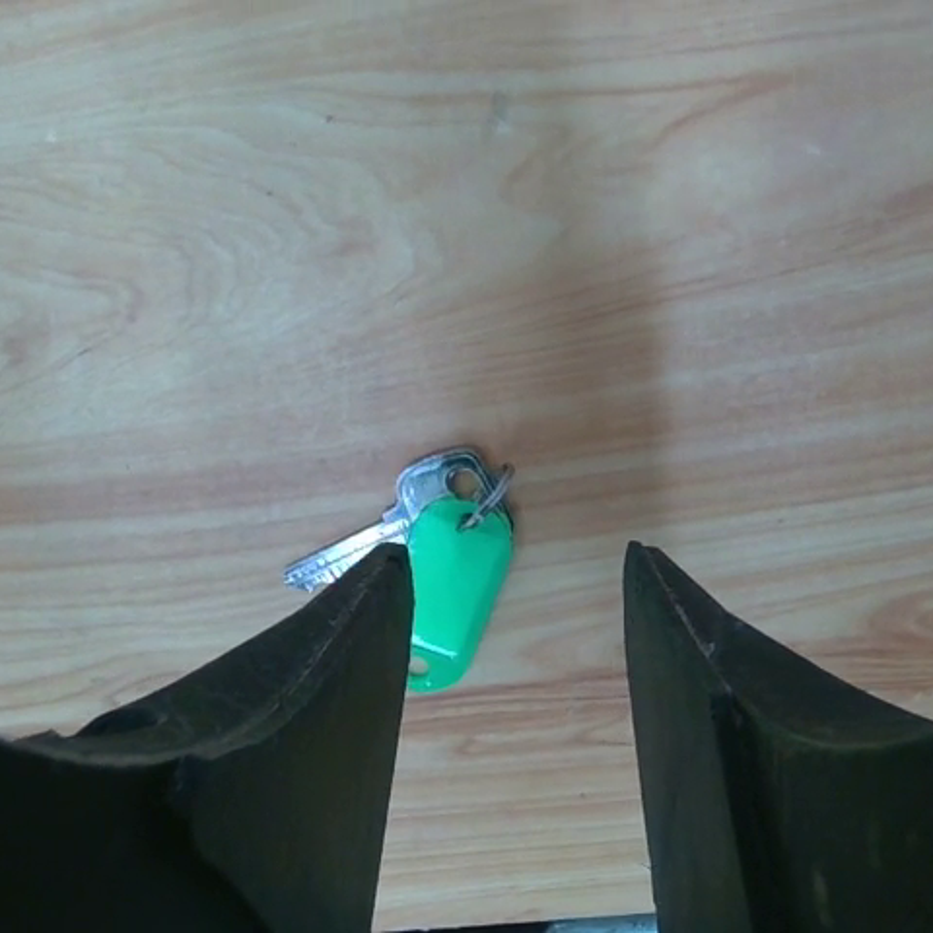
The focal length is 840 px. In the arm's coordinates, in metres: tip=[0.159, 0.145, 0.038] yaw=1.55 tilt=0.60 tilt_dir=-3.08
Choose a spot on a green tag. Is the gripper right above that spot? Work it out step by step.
Green tag: pixel (459, 558)
Spot straight below the gripper: (496, 515)
Error right in the picture: about -0.008 m
Error up in the picture: about -0.009 m
Picture right, in the arm's axes = (cos(yaw), sin(yaw)) = (cos(1.55), sin(1.55)) = (0.021, 1.000)
Picture up, in the arm's axes = (-sin(yaw), cos(yaw)) = (-1.000, 0.021)
Move = error right * picture right + error up * picture up = -0.008 * (0.021, 1.000) + (-0.009) * (-1.000, 0.021) = (0.009, -0.008) m
Target = tip + move = (0.159, 0.145) + (0.009, -0.008) = (0.168, 0.137) m
Distance to move = sqrt(0.009^2 + (-0.008)^2) = 0.012 m
Lined up (within 0.02 m)? 0.012 < 0.02, so yes
